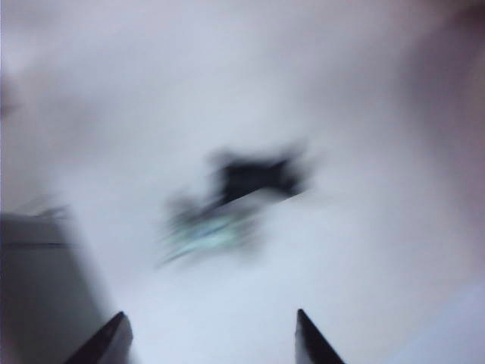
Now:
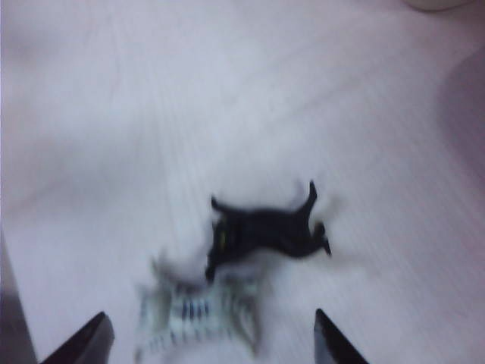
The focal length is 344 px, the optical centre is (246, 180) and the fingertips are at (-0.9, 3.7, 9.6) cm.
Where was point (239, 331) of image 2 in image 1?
[238, 246]
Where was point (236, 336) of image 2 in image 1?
[237, 250]
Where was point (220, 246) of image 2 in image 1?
[221, 187]
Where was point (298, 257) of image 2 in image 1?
[283, 196]
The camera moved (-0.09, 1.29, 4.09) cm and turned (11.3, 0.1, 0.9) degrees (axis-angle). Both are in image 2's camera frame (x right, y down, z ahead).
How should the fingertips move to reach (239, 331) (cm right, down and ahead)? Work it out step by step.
Same point in image 1: (238, 246)
Lens distortion: small, but there's too little parallax to triangulate reliably
Estimated depth: about 15.1 cm
Right of the camera = (x - centre x) * depth / focal length = (239 - 246) * 15.1 / 344 = -0.3 cm
Down from the camera = (y - centre y) * depth / focal length = (331 - 180) * 15.1 / 344 = 6.6 cm
From the fingertips = (right, down, depth) - fingertips = (-0.3, 6.6, 15.1) - (-0.9, 3.7, 9.6) = (0.6, 2.9, 5.5) cm
Between the fingers? no
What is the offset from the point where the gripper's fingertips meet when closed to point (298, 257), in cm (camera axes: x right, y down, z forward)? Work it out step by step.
Same point in image 1: (283, 196)
Lens distortion: small, but there's too little parallax to triangulate reliably
Estimated depth: about 14.9 cm
Right of the camera = (x - centre x) * depth / focal length = (298 - 246) * 14.9 / 344 = 2.3 cm
Down from the camera = (y - centre y) * depth / focal length = (257 - 180) * 14.9 / 344 = 3.3 cm
From the fingertips = (right, down, depth) - fingertips = (2.3, 3.3, 14.9) - (-0.9, 3.7, 9.6) = (3.2, -0.4, 5.3) cm
Between the fingers? no
